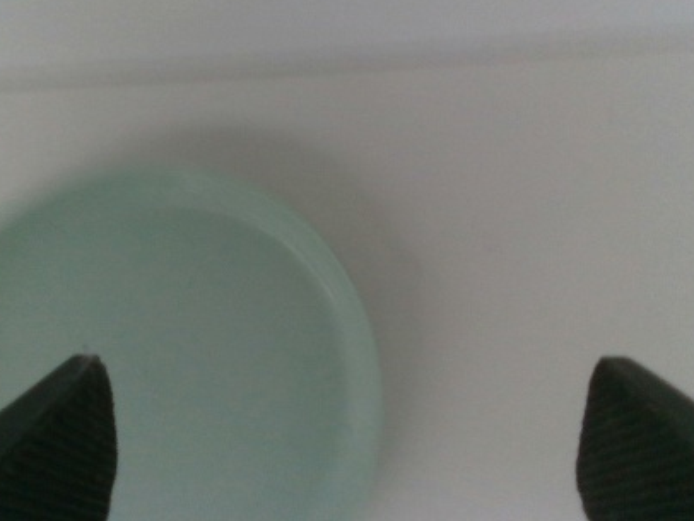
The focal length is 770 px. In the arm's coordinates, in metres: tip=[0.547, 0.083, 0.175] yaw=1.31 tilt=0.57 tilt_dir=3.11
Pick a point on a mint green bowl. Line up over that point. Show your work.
Mint green bowl: at (163, 272)
Spot straight below the gripper: (388, 387)
Error right in the image ≈ -0.088 m
Error up in the image ≈ 0.044 m
Image right, in the arm's axes = (cos(yaw), sin(yaw)) = (cos(1.31), sin(1.31)) = (0.258, 0.966)
Image up, in the arm's axes = (-sin(yaw), cos(yaw)) = (-0.966, 0.258)
Move = error right × image right + error up × image up = -0.088 × (0.258, 0.966) + 0.044 × (-0.966, 0.258) = (-0.065, -0.074) m
Goal = tip + move = (0.547, 0.083) + (-0.065, -0.074) = (0.482, 0.009) m
Length of the move = √((-0.065)² + (-0.074)²) = 0.098 m
Lined up before the move (within 0.02 m)? 0.098 ≥ 0.02, so no
